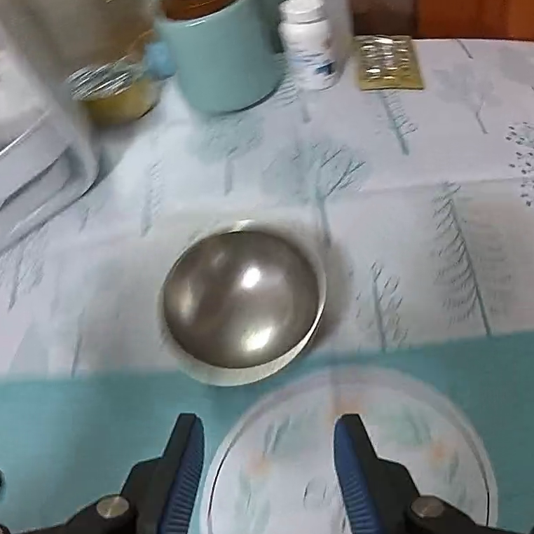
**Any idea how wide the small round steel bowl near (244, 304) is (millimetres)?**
Roughly 113 mm.

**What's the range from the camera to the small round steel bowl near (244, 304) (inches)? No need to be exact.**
Looks like 12 in.

